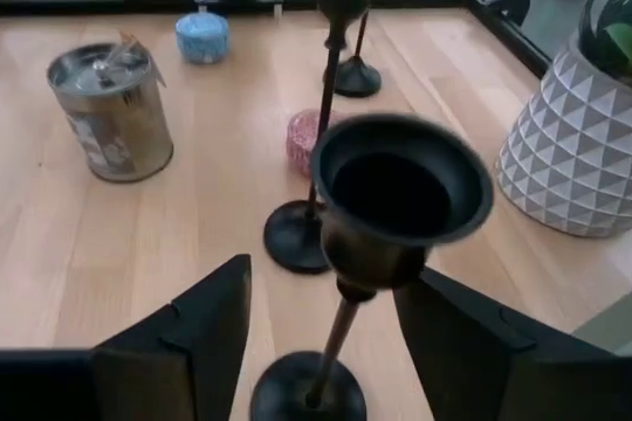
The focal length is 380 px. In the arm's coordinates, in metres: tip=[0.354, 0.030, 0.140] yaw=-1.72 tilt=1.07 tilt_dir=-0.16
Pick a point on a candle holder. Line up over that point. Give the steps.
Candle holder: pixel (400, 176)
Where the gripper would land: (327, 272)
Offset right in the image ≈ 0.012 m
Offset up in the image ≈ 0.000 m
Image right, in the arm's axes = (cos(yaw), sin(yaw)) = (cos(-1.72), sin(-1.72)) = (-0.149, -0.989)
Image up, in the arm's axes = (-sin(yaw), cos(yaw)) = (0.989, -0.149)
Move = offset right × image right + offset up × image up = 0.012 × (-0.149, -0.989) + 0.000 × (0.989, -0.149) = (-0.002, -0.012) m
New position = tip + move = (0.354, 0.030) + (-0.002, -0.012) = (0.352, 0.018) m
Length of the move = √((-0.002)² + (-0.012)²) = 0.012 m
Already lined up (within 0.02 m)? 0.012 < 0.02, so yes
